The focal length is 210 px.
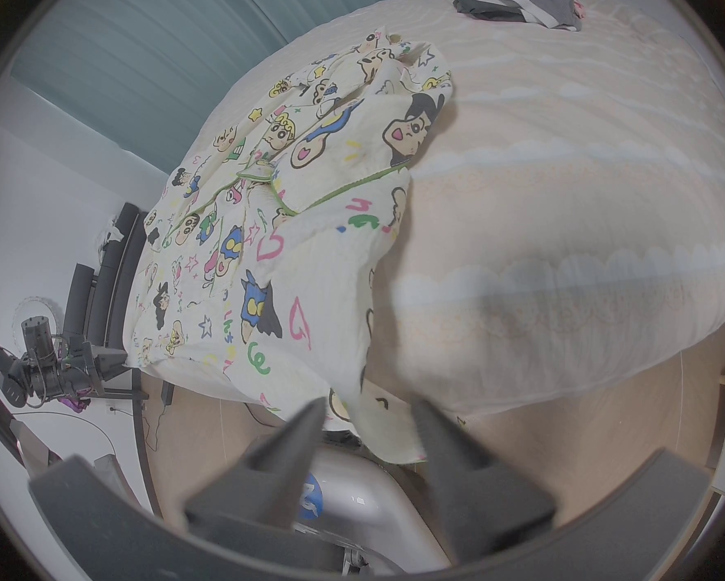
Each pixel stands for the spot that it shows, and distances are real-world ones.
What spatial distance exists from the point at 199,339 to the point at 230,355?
0.071 m

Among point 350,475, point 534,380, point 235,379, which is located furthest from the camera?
point 350,475

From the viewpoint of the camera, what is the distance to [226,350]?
145 mm

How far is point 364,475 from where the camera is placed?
9.98 inches

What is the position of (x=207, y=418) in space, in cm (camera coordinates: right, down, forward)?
(-73.3, 60.6, 77.1)

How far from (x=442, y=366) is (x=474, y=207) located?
3.29 inches

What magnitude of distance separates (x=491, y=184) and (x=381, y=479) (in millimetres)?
370

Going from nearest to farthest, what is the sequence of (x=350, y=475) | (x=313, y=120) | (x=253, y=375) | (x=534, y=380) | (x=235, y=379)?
(x=534, y=380), (x=253, y=375), (x=235, y=379), (x=313, y=120), (x=350, y=475)

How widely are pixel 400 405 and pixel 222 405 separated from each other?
3.253 feet

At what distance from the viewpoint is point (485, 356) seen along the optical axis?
0.088 metres

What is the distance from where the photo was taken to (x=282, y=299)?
0.087 m

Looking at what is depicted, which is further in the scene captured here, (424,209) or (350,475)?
(350,475)

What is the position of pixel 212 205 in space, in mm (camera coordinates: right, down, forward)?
(-193, -109, 226)

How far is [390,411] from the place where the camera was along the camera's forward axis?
0.300 feet

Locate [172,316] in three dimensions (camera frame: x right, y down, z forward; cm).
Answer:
(-24.4, 3.4, 21.5)

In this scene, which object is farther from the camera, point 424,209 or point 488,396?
point 424,209

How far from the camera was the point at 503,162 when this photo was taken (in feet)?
0.324

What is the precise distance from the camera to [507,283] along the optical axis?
88 mm

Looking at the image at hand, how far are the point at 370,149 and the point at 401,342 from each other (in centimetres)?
10.7

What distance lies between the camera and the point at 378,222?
0.254 ft

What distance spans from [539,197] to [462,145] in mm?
59

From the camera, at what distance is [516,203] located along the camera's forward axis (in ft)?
0.302
